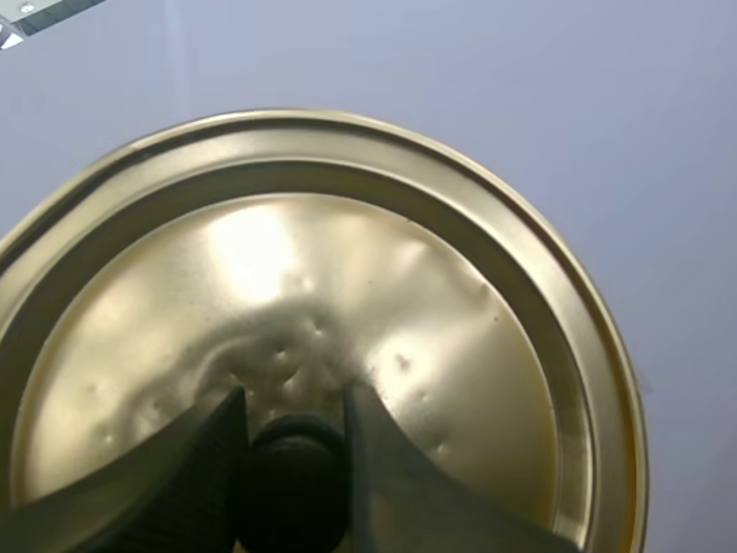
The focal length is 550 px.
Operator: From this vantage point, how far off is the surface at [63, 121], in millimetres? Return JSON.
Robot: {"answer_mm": 355}
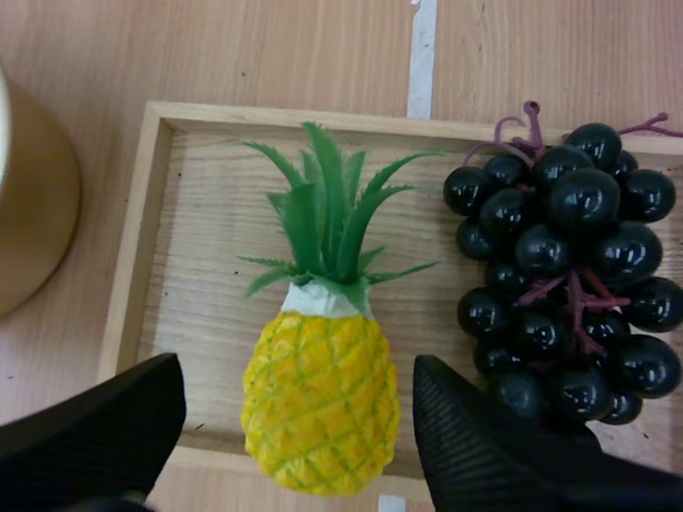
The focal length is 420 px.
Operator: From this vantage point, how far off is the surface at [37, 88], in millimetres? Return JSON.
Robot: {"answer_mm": 226}
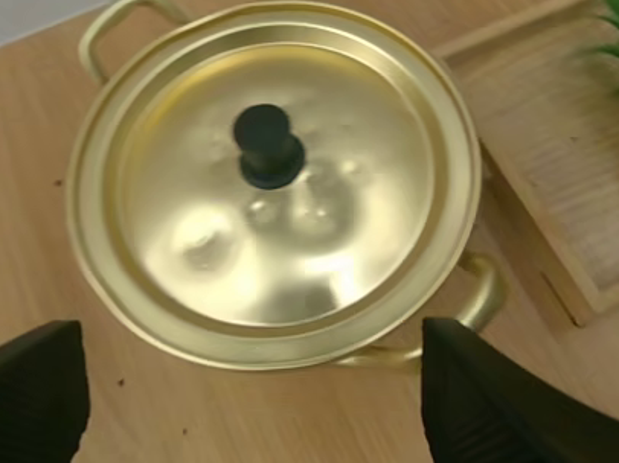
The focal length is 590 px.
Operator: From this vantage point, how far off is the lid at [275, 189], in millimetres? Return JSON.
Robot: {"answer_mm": 235}
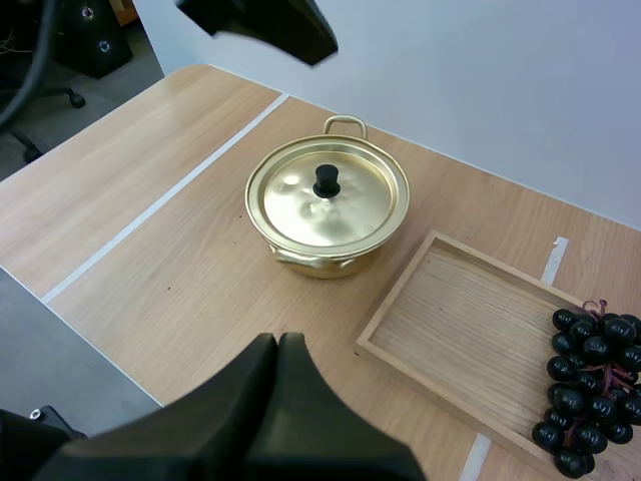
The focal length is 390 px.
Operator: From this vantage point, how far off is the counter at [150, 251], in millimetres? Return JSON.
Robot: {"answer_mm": 456}
